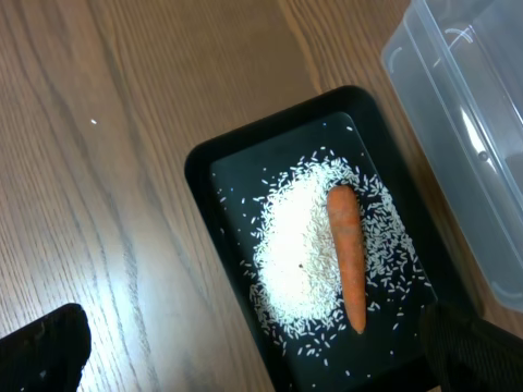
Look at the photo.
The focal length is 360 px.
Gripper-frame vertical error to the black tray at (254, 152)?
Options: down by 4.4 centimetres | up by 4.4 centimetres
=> down by 4.4 centimetres
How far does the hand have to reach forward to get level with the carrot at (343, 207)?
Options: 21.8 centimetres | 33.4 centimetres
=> 21.8 centimetres
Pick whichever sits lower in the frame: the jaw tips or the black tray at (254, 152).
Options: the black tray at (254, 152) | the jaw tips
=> the jaw tips
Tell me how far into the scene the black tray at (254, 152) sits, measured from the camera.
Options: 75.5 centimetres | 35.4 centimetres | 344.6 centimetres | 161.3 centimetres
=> 35.4 centimetres
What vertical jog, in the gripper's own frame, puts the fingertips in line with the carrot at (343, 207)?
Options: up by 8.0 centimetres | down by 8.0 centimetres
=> down by 8.0 centimetres
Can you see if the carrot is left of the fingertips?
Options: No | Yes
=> No
